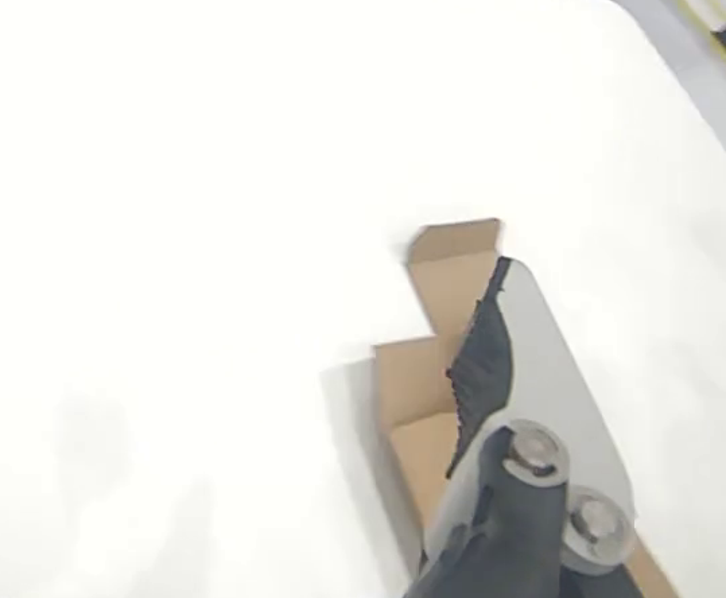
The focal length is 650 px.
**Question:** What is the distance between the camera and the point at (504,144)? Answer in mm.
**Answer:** 479 mm from the camera.

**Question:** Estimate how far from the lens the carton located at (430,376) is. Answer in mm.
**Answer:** Somewhere near 326 mm.

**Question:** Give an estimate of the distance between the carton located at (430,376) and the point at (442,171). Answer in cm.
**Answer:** Best guess: 15.2 cm.

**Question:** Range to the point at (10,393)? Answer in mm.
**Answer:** It's about 212 mm away.

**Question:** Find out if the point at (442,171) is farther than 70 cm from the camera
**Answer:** No.

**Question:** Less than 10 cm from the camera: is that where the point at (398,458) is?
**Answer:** No.

